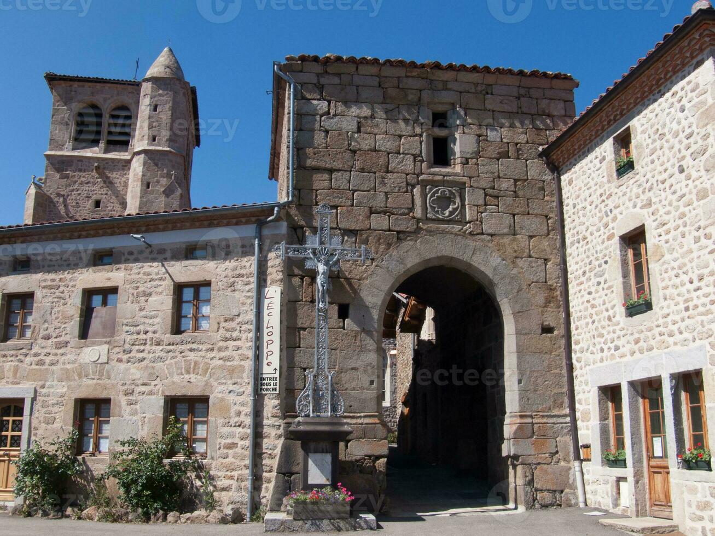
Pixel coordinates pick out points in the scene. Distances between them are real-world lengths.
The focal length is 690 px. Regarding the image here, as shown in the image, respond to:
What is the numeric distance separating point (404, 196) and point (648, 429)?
505cm

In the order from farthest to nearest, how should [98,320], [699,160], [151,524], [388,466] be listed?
[388,466] → [98,320] → [151,524] → [699,160]

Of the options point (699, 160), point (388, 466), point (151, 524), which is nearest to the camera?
point (699, 160)

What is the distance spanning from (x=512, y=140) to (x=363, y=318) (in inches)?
161

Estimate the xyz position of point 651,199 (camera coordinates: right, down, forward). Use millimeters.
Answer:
(3792, -879, 8844)

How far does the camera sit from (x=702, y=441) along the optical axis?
782cm

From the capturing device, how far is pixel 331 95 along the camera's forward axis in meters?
11.6

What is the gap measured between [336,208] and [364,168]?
33.5 inches

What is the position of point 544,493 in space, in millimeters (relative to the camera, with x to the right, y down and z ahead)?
(2799, 3368, 10250)

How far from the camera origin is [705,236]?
773cm

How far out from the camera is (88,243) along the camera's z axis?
1154 cm

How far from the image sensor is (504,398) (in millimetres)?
11234

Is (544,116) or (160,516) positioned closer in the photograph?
(160,516)

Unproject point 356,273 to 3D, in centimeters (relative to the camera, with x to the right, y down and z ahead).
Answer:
(-1, 9, 1089)

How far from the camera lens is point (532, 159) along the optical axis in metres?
11.8

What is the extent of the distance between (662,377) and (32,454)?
904 centimetres

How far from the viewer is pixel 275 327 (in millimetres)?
10336

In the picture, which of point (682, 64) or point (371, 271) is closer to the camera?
point (682, 64)

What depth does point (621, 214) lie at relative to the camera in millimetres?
9492

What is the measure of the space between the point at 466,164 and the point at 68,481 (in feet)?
26.7

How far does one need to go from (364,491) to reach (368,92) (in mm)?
6491

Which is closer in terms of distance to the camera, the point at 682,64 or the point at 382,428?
the point at 682,64

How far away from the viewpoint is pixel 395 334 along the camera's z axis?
69.2 ft
